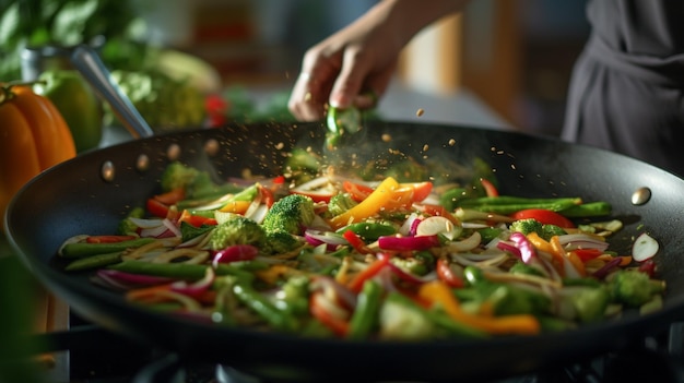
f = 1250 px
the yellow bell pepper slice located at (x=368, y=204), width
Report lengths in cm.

Somewhere near 1.3 cm.

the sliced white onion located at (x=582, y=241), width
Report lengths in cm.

Somewhere near 1.0 cm.

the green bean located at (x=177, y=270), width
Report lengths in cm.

Somewhere near 1.0 cm.

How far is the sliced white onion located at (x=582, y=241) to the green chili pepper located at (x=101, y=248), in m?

That's roughly 0.338 m.

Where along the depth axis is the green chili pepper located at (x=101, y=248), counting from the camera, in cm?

Depth: 85.0 cm.

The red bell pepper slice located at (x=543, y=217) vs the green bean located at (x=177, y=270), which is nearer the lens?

The green bean sits closer.

